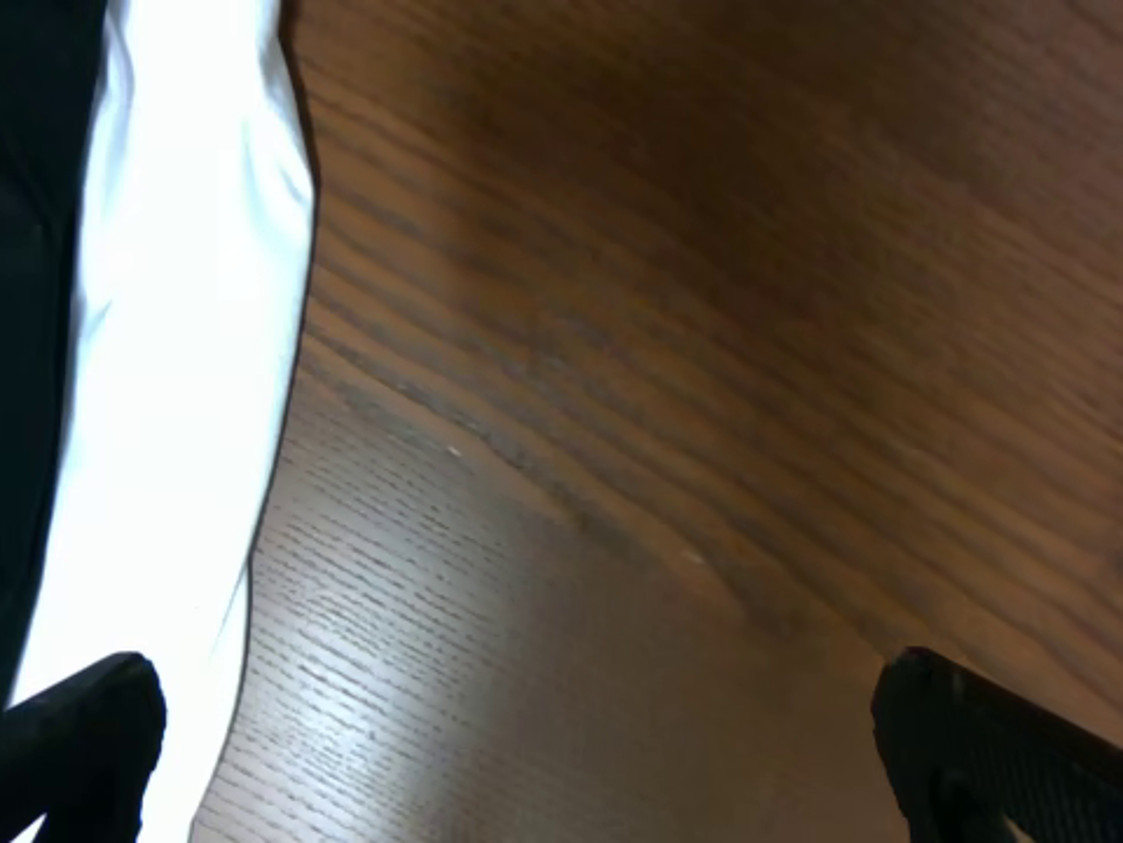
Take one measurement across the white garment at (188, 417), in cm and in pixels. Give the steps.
Actual size ~ 5.8 cm
Edges: (70, 402), (279, 430)
Size in pixels = sqrt((279 - 70)**2 + (430 - 402)**2) = 211 px
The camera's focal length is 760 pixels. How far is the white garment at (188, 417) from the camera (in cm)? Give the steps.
Distance from the camera = focal length * actual size / size in pixels = 760 * 5.8 / 211 = 20.9 cm
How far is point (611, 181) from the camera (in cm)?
21.8
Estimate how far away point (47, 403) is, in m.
0.210
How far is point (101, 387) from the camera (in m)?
0.213
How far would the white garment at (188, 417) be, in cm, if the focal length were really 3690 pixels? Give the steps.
Distance from the camera = focal length * actual size / size in pixels = 3690 * 5.8 / 211 = 101.4 cm
